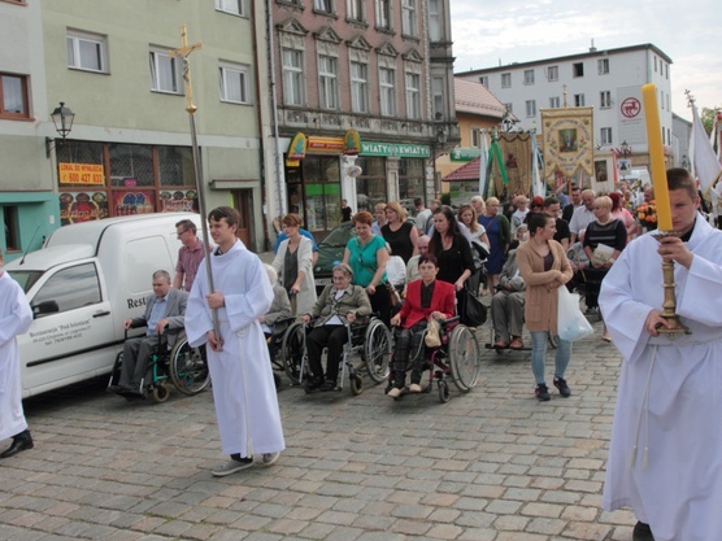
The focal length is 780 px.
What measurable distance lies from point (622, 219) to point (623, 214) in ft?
3.46

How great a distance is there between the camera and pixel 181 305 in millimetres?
9099

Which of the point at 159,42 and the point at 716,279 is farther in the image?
the point at 159,42

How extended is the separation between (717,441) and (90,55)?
794 inches

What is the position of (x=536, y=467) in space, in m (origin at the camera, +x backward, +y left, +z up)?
(-5.63, -1.28, -1.43)

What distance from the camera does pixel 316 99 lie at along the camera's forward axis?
1151 inches

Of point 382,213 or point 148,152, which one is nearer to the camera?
point 382,213

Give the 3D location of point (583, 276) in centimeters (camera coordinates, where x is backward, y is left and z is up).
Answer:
(-1133, -327, -10)

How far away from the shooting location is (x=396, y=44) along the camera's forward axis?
34.1 metres

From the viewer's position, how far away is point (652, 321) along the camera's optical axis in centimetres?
380

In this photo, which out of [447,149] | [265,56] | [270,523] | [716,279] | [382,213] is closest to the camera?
[716,279]

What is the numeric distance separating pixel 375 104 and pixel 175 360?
82.4 feet

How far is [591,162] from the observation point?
54.5 feet

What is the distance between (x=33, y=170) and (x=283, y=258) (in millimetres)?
11417

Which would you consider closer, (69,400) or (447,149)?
(69,400)

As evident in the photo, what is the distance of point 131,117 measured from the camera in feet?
71.3

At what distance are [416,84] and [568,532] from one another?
3267 cm

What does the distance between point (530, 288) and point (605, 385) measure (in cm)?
132

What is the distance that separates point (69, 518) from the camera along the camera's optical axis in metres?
5.43

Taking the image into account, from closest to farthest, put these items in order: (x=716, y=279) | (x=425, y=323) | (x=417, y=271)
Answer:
(x=716, y=279) → (x=425, y=323) → (x=417, y=271)

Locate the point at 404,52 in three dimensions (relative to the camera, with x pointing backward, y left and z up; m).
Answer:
(-34.51, -1.94, 9.70)

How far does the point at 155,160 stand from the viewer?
2266 centimetres

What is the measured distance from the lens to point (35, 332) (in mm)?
8256
